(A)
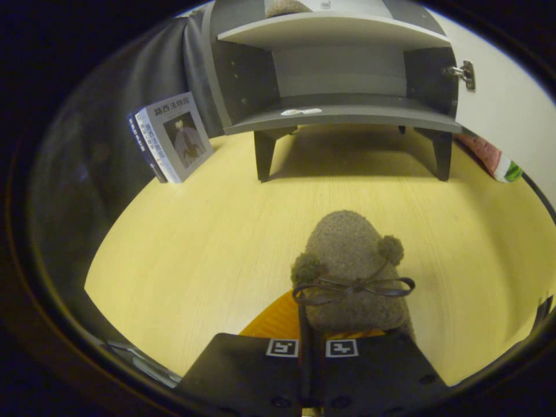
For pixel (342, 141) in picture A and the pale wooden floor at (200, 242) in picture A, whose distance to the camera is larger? pixel (342, 141) in picture A
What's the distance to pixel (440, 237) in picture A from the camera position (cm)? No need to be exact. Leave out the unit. 17
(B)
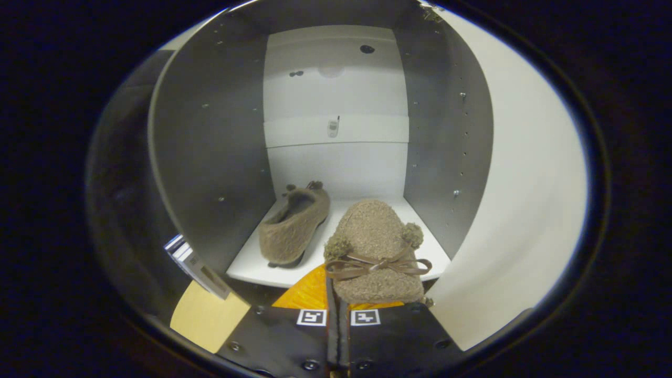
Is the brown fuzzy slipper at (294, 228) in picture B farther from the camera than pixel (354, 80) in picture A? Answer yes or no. no
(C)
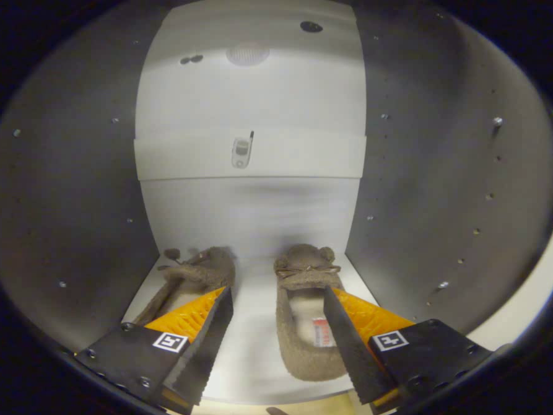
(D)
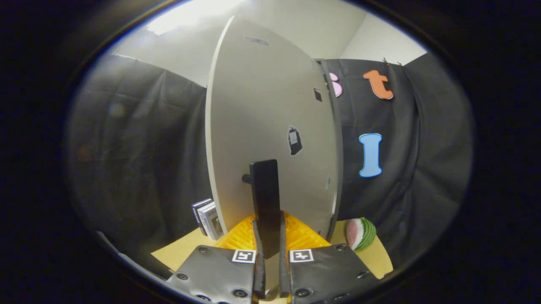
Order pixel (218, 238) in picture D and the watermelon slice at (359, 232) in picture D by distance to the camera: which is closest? watermelon slice at (359, 232) in picture D
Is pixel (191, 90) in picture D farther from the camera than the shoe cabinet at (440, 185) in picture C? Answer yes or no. yes
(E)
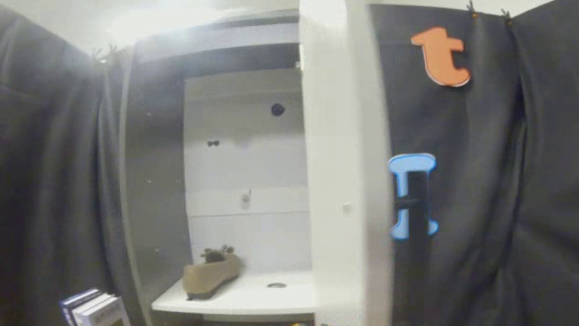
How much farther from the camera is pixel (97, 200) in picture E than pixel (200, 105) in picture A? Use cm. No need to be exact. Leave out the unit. 35
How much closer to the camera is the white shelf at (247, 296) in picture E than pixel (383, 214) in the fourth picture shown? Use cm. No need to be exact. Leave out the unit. 9
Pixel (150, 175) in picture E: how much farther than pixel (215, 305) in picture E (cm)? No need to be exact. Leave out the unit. 9
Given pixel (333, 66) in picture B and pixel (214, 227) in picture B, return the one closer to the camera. pixel (214, 227) in picture B
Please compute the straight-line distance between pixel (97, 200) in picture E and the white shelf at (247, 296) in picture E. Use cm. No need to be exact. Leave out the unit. 77
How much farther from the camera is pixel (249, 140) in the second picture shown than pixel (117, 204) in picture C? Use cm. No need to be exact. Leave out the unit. 9
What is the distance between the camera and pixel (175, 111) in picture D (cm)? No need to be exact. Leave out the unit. 69
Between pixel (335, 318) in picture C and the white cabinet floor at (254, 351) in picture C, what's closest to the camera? pixel (335, 318) in picture C
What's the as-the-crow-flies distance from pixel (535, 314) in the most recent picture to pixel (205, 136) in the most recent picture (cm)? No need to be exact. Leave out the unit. 115
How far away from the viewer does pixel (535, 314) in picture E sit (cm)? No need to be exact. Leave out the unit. 57
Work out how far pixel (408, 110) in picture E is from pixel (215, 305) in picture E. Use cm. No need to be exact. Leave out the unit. 77
